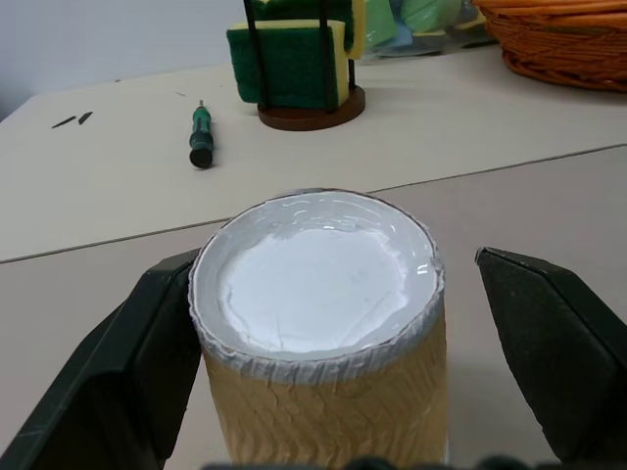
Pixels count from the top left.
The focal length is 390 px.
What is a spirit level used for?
A spirit level is used to check whether a surface is perfectly horizontal or vertical.
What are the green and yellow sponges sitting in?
They are sitting in a holder with a round brown base and dark upright bars.
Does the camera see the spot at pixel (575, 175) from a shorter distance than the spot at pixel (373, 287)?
no
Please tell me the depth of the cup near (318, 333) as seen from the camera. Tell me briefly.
68 millimeters.
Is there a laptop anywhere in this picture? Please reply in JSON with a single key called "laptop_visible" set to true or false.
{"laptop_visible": false}
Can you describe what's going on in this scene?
A round container with a white top and tan, ridged sides sits between two dark gripper fingers above a pale surface. Further back are a small green and black tool, green and yellow sponges in a holder, and an orange-brown wicker basket. Some plastic bags with colourful contents are partly visible near the basket.
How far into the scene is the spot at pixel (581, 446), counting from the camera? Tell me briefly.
It's 64 millimeters away.
